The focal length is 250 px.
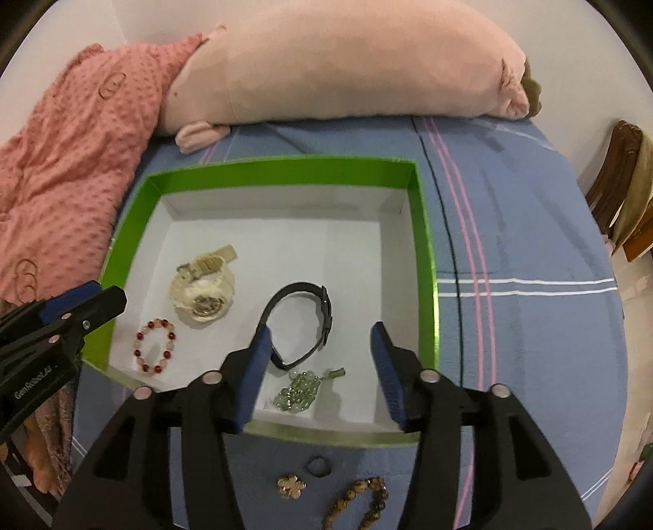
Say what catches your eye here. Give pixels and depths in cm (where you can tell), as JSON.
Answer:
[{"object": "cream watch", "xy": [204, 294], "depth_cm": 18.6}, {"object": "black watch", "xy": [310, 318], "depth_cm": 21.1}, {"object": "red-and-pink bead bracelet", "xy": [155, 347]}, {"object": "green-rimmed box", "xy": [425, 245], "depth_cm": 16.0}, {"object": "brown bead bracelet", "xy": [359, 502]}, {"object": "pink dotted blanket", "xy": [61, 163]}]

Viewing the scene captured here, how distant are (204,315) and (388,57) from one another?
1.185 ft

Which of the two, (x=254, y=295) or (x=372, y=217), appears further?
(x=372, y=217)

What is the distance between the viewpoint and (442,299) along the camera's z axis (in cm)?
20.9

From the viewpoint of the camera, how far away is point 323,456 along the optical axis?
0.160 m

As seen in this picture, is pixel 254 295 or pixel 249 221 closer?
pixel 254 295

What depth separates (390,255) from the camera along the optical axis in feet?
0.747

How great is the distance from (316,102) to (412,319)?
0.297m

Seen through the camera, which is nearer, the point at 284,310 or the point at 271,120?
the point at 284,310

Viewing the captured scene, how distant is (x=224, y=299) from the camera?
20.1 cm

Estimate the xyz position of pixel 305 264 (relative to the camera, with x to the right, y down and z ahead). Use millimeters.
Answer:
(-16, -2, 233)

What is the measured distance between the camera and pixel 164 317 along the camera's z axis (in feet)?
0.722

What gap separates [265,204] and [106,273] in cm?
17.9

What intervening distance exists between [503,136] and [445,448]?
473mm

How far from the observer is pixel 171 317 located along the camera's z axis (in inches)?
8.65

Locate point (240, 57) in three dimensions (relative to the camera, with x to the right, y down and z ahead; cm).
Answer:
(-11.7, -29.6, 25.0)

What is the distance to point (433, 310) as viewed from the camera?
0.135 meters

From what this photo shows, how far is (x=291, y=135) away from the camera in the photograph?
317mm
